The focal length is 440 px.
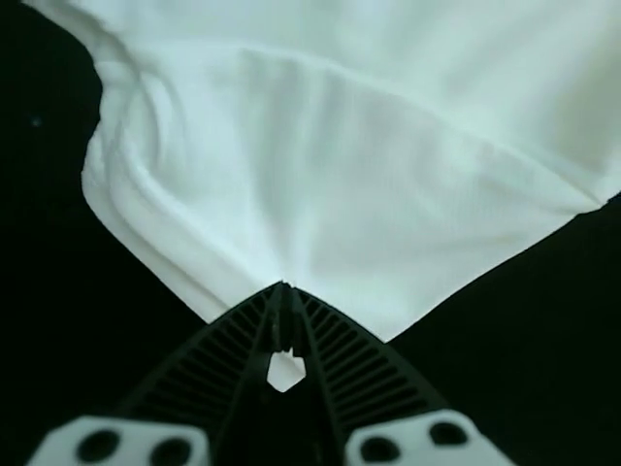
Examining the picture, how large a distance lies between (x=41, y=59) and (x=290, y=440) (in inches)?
6.59

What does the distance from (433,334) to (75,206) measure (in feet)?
0.454

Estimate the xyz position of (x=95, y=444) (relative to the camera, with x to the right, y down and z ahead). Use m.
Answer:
(-0.036, 0.037, 0.076)

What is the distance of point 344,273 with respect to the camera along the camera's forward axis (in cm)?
15.9

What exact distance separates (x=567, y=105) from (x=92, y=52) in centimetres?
15.3

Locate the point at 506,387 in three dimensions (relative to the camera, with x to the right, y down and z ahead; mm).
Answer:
(80, 64, 177)

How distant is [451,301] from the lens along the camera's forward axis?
16.4 cm

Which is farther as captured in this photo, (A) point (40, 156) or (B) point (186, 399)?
(A) point (40, 156)

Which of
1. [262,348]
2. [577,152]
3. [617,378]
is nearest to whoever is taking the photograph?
[262,348]

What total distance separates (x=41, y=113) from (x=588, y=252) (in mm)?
191

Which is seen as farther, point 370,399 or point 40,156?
point 40,156

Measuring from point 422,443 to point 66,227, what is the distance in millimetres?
137

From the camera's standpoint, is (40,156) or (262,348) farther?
(40,156)

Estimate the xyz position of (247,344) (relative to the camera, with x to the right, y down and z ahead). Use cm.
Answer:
(-1.4, 2.9, 11.0)

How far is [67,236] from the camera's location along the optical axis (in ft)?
0.520

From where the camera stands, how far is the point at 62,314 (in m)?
0.170

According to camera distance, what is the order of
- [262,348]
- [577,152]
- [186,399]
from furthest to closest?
[577,152] → [262,348] → [186,399]

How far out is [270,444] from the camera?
18.6 cm

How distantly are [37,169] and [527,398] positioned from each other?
0.203 meters

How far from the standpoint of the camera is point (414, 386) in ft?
0.311

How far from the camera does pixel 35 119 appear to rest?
14.4 centimetres

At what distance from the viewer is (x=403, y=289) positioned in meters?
0.163

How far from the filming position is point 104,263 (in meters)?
0.162
